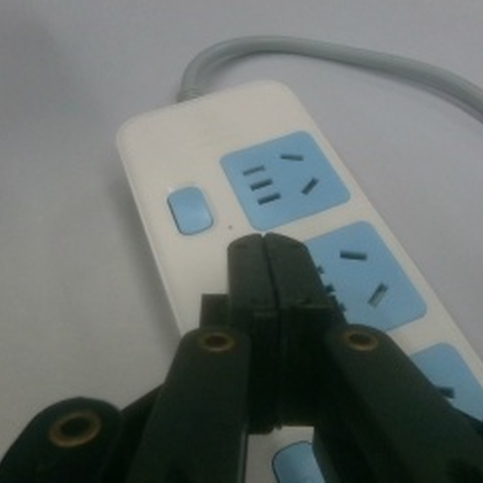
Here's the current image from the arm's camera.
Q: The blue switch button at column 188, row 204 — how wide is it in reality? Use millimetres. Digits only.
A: 11
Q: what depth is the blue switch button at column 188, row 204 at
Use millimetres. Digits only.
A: 142
